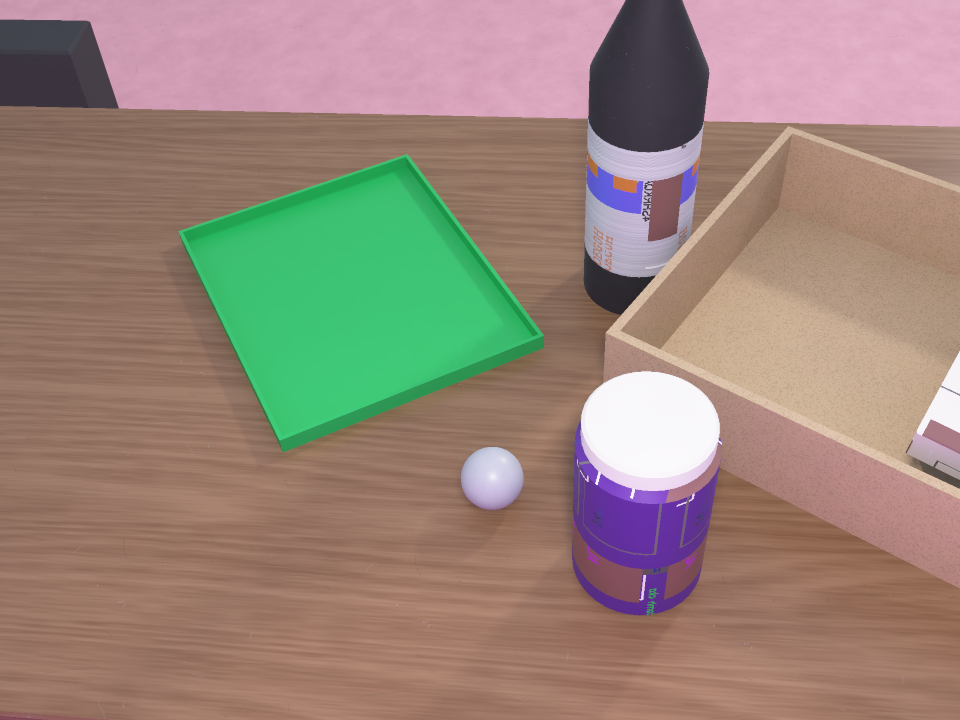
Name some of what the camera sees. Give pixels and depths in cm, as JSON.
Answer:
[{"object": "tray", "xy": [355, 299], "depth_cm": 86.6}, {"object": "jar", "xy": [643, 491], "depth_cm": 59.0}]

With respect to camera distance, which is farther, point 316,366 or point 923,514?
point 316,366

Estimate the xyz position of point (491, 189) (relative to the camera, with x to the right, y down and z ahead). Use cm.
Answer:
(1.0, -14.2, 95.1)

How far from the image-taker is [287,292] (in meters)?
0.875

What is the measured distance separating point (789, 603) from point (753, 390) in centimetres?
16.4

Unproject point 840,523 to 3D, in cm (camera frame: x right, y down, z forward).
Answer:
(22.3, 10.1, 71.0)

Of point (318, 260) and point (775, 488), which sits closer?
point (775, 488)

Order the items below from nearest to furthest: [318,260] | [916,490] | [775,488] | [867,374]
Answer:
[916,490], [775,488], [867,374], [318,260]

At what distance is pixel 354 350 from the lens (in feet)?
2.725

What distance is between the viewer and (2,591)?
2.331 feet

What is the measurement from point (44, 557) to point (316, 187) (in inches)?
14.67

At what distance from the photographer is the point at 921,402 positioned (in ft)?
2.539

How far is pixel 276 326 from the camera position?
851 mm

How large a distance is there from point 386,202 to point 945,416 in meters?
0.475

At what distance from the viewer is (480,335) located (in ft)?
2.739

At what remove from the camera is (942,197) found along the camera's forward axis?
81.8cm

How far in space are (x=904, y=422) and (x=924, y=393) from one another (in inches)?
1.24

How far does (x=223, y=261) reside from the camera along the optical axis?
902mm
